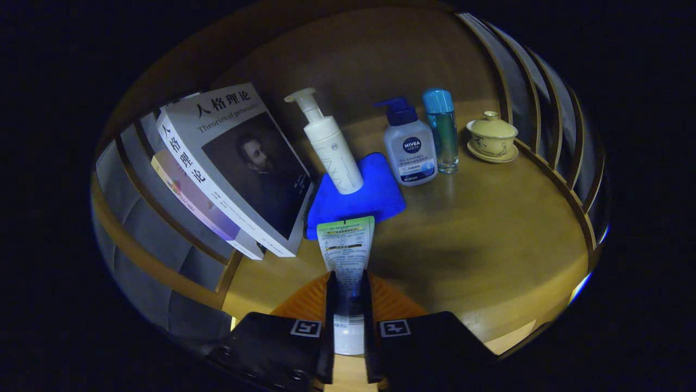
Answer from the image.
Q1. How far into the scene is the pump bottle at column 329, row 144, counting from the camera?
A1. About 20.6 centimetres.

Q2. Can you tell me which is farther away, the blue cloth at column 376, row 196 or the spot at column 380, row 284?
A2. The blue cloth at column 376, row 196 is the farther one.

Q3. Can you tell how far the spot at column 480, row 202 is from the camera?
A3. Roughly 17.7 centimetres from the viewpoint.

